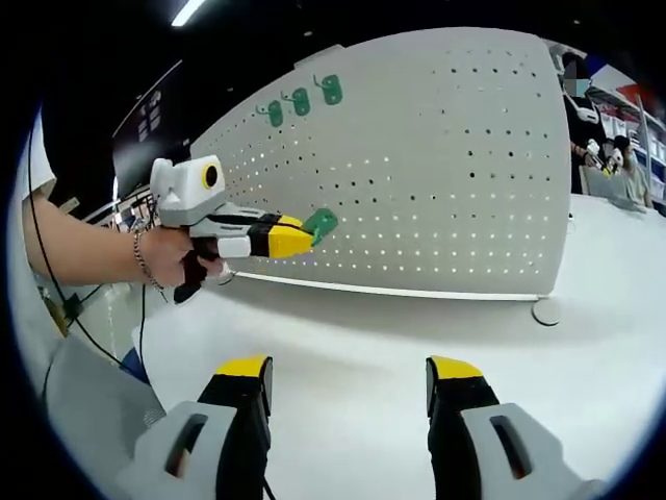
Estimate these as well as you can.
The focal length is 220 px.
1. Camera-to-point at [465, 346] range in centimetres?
21.9
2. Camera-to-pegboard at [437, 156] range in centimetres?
22.4
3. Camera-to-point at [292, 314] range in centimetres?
35.4
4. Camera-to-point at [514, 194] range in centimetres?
19.8
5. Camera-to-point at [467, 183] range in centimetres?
22.2
